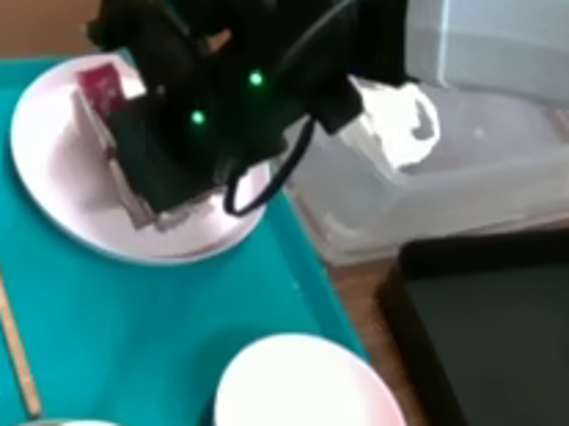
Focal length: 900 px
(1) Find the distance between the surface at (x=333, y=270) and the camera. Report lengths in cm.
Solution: It's about 65.2 cm away.
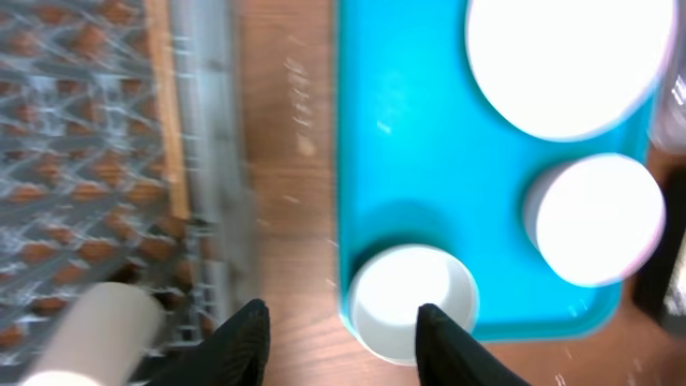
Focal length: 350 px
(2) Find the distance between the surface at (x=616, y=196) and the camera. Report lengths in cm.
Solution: It's about 33.1 cm away.
